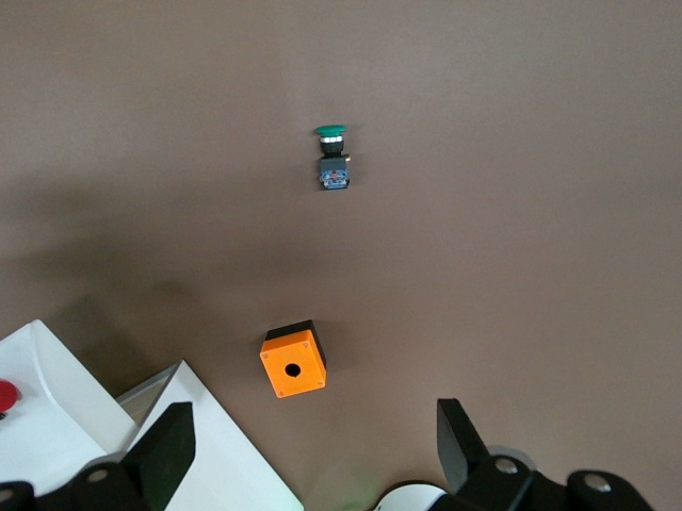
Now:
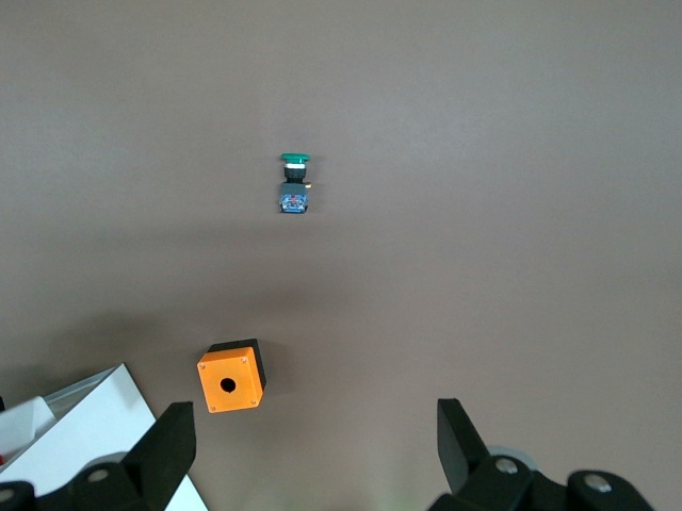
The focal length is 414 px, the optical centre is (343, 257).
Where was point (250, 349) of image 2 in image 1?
[309, 332]
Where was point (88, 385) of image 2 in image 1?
[156, 385]
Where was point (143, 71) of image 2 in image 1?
[157, 58]
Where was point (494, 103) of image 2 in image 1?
[541, 39]
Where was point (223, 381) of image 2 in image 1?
[287, 367]
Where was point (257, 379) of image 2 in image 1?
[319, 360]
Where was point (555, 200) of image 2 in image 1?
[614, 138]
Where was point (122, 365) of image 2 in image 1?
[182, 362]
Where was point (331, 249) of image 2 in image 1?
[379, 221]
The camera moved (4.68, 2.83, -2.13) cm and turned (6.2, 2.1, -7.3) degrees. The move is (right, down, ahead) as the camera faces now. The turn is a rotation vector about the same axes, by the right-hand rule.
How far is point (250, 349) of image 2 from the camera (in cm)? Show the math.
In image 1: (309, 332)
Lens distortion: small
Corrected for the turn = (309, 332) rotated by (-6.2, -2.1, 7.3) degrees = (280, 374)
Disparity in x = 280 - 250 = 30 px
Pixels from centre = 280 - 343 = -63 px
Depth = (focal length * move right - pixels from centre * move ahead) / disparity = (414 * 4.68 - (-63) * (-2.13)) / 30 = (1937.52 - 134.19) / 30 = 1803.33 / 30 = 60.1 cm
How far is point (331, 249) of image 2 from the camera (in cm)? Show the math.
In image 1: (379, 221)
Lens distortion: small
Corrected for the turn = (379, 221) rotated by (-6.2, -2.1, 7.3) degrees = (365, 270)
Disparity in x = 365 - 331 = 34 px
Pixels from centre = 365 - 343 = 22 px
Depth = (focal length * move right - pixels from centre * move ahead) / disparity = (414 * 4.68 - 22 * (-2.13)) / 34 = (1937.52 - (-46.86)) / 34 = 1984.38 / 34 = 58.4 cm
